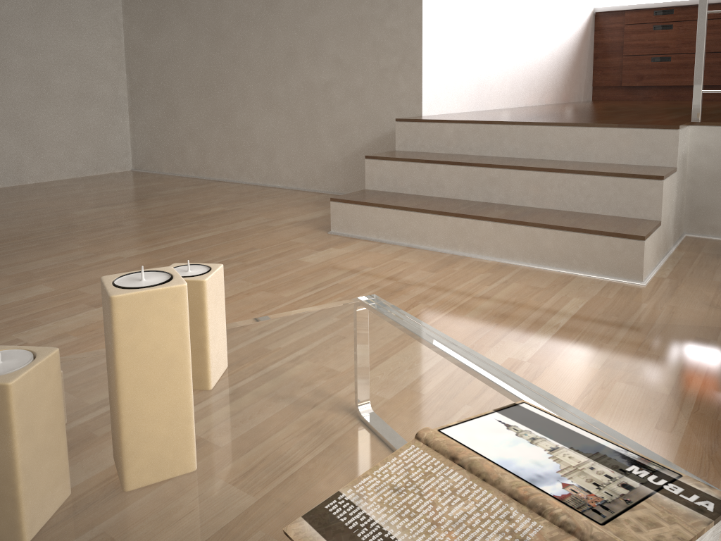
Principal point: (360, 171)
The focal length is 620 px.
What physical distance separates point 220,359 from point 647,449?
19.0 inches

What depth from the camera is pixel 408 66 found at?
3.12 metres

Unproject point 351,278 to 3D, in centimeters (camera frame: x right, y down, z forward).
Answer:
(-3, 34, 196)

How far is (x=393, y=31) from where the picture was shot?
3142 millimetres

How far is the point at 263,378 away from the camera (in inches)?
29.9

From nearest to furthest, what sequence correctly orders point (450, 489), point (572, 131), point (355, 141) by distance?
point (450, 489)
point (572, 131)
point (355, 141)

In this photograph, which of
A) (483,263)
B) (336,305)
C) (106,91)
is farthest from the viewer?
(106,91)

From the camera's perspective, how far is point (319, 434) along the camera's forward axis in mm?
636

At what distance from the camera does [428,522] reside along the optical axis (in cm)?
45

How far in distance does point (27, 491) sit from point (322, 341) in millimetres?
434

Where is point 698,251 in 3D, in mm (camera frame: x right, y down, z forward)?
(1214, 288, 2218)

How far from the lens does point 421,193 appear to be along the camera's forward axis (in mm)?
2574

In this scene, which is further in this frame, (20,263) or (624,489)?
(20,263)

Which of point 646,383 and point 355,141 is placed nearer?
point 646,383

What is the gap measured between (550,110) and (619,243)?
1729 mm

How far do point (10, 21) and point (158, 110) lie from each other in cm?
104

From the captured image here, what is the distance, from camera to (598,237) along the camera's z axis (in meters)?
1.92

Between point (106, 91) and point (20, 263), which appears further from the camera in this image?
point (106, 91)

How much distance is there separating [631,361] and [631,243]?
1.95ft

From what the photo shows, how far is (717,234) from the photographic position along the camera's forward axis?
2.39 metres

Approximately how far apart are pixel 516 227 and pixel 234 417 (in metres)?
1.56

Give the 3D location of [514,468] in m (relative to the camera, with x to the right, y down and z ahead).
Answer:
(0.12, 0.24, 0.50)

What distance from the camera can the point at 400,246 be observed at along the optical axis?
2335 mm
